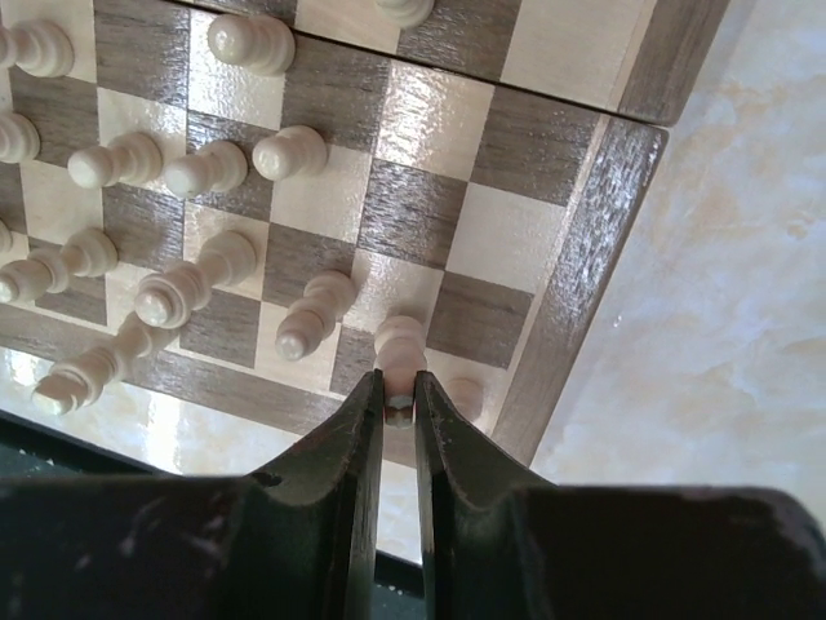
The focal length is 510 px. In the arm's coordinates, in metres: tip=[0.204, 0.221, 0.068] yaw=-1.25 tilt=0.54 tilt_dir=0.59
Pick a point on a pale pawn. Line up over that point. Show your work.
Pale pawn: at (171, 296)
Spot straight below the gripper: (400, 382)
Gap right in the image: about -0.060 m
Gap up in the image: about 0.027 m
Image right, in the arm's axes = (cos(yaw), sin(yaw)) = (cos(-1.25), sin(-1.25)) = (0.315, -0.949)
Image up, in the arm's axes = (-sin(yaw), cos(yaw)) = (0.949, 0.315)
Move = gap right * image right + gap up * image up = -0.060 * (0.315, -0.949) + 0.027 * (0.949, 0.315) = (0.007, 0.065) m
Goal = tip + move = (0.204, 0.221) + (0.007, 0.065) = (0.211, 0.286) m
Length of the move = sqrt(0.007^2 + 0.065^2) = 0.065 m
Lined up before moving (within 0.02 m)? 0.065 >= 0.02, so no
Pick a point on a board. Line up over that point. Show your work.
Board: at (474, 203)
Spot straight below the gripper: (400, 382)
Gap right in the image: about 0.017 m
Gap up in the image: about 0.049 m
Image right, in the arm's axes = (cos(yaw), sin(yaw)) = (cos(-1.25), sin(-1.25)) = (0.315, -0.949)
Image up, in the arm's axes = (-sin(yaw), cos(yaw)) = (0.949, 0.315)
Move = gap right * image right + gap up * image up = 0.017 * (0.315, -0.949) + 0.049 * (0.949, 0.315) = (0.052, -0.001) m
Goal = tip + move = (0.204, 0.221) + (0.052, -0.001) = (0.256, 0.220) m
Length of the move = sqrt(0.052^2 + (-0.001)^2) = 0.052 m
Lined up before moving (within 0.02 m)? 0.052 >= 0.02, so no
